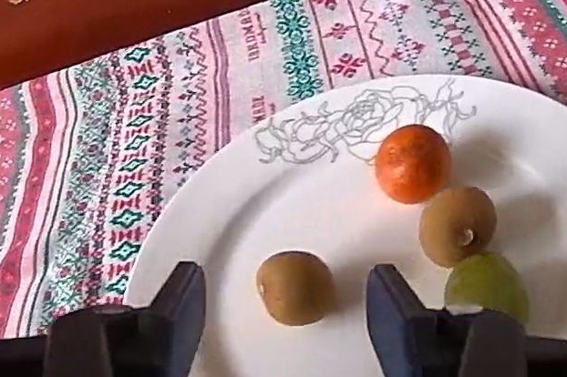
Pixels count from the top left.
> Turned upside down by a half turn, would the image show the brown fruit seen at x=458, y=220 in its left half?
A. yes
B. no
A.
> Would the green fruit seen at x=483, y=281 have a smaller row number than the brown fruit seen at x=458, y=220 in an image array where row 0 is the top?
A. no
B. yes
A.
